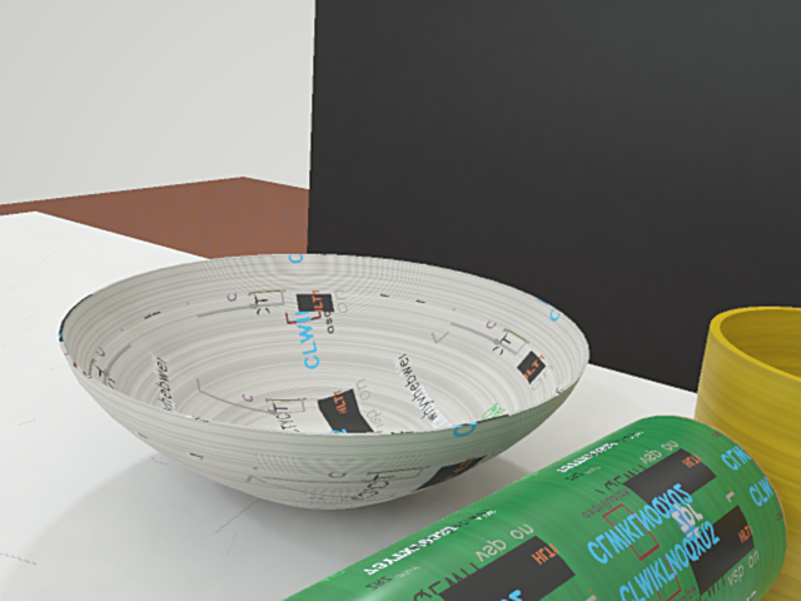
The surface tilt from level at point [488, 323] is 53°.
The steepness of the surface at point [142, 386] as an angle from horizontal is 44°.
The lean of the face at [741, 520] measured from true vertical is 38°.
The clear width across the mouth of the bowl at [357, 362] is 16.7 centimeters.
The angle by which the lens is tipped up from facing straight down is 73°.
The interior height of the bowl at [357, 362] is 5.1 centimeters.
